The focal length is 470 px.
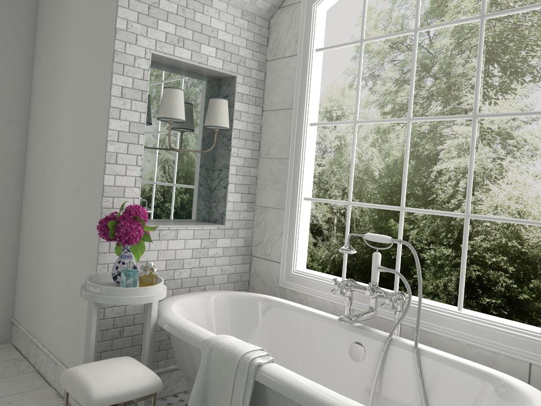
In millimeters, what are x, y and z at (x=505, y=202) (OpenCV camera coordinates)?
(3573, 288, 7122)

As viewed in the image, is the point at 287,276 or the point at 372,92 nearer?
the point at 287,276

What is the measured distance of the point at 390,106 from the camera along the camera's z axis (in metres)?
8.68

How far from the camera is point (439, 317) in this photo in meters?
2.48

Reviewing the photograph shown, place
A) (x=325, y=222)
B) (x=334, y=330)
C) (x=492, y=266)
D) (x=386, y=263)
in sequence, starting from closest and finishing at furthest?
(x=334, y=330) → (x=492, y=266) → (x=386, y=263) → (x=325, y=222)

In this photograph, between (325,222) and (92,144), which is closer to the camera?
(92,144)

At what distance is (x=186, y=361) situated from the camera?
237cm

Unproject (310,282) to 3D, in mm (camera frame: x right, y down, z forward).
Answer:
(268, 667, 3149)

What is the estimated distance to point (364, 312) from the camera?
253 cm

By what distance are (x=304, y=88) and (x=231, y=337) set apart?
186 cm

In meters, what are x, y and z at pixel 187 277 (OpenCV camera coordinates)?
(-0.57, 0.64, 3.21)

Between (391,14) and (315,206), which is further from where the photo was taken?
(315,206)

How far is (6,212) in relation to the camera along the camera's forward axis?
383 centimetres

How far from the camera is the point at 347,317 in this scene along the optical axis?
2.42m

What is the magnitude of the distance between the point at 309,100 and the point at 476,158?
5.18m

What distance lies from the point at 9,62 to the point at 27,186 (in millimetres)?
1010

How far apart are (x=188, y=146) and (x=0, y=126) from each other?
164cm

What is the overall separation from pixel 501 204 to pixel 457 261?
116 cm

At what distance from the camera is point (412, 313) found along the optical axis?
8.52ft

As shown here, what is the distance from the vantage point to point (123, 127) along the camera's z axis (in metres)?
2.84

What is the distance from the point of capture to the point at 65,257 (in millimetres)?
3140

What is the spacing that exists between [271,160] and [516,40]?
5.60m

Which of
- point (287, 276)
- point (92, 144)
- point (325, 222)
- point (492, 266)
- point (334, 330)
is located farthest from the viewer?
point (325, 222)
